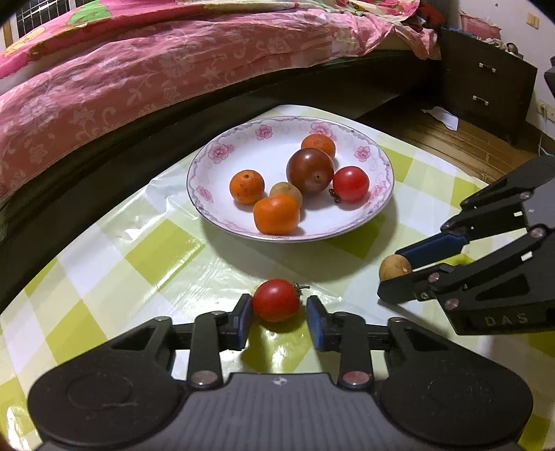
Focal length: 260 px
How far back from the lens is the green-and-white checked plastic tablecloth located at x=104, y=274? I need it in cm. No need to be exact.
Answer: 18
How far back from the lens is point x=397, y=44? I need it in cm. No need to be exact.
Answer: 54
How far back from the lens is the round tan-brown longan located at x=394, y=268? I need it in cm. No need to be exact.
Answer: 15
